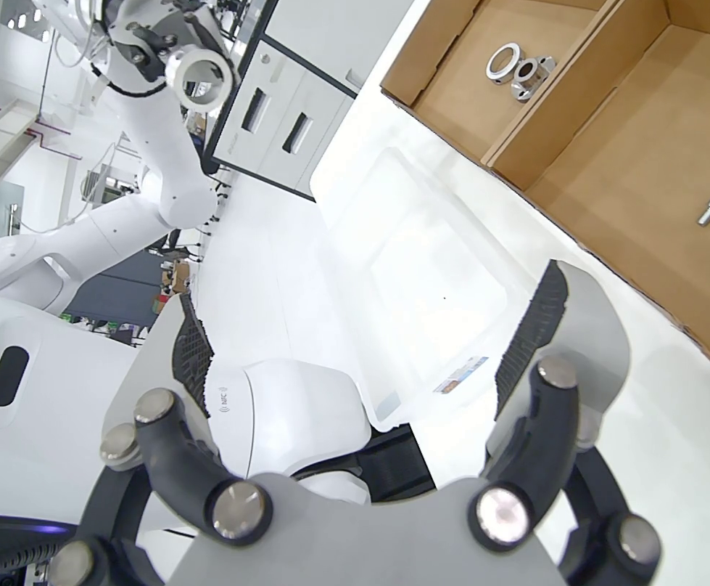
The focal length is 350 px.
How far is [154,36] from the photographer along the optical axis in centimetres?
28.0

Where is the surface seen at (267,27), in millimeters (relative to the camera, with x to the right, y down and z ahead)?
(-221, -647, 804)

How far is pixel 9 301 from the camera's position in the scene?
15.59 inches

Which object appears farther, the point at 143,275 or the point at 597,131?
the point at 143,275

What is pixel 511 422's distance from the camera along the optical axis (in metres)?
0.08

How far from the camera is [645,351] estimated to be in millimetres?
256

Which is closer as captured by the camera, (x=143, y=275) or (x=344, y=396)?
(x=344, y=396)

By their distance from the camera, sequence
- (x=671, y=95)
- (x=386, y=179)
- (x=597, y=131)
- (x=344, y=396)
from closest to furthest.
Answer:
1. (x=671, y=95)
2. (x=597, y=131)
3. (x=386, y=179)
4. (x=344, y=396)

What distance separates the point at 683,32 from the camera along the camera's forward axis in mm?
262

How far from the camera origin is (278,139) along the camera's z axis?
1.01 meters

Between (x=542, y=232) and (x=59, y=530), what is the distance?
0.56 m

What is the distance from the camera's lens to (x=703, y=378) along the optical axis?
8.79 inches

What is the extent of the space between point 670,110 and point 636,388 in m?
0.24

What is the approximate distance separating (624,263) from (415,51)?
0.46 m

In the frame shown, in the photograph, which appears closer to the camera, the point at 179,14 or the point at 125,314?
the point at 179,14

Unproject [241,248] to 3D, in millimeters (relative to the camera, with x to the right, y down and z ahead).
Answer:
(-1337, -505, 3995)

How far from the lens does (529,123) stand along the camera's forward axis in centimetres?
31.4

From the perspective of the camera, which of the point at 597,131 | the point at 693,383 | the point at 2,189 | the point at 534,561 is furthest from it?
the point at 2,189

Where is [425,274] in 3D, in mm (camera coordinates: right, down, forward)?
(90, -26, 477)

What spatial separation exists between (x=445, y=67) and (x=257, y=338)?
2.95m

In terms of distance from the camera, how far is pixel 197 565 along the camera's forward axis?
53 mm

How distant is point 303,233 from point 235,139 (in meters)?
1.75

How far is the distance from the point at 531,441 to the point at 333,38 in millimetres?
1080
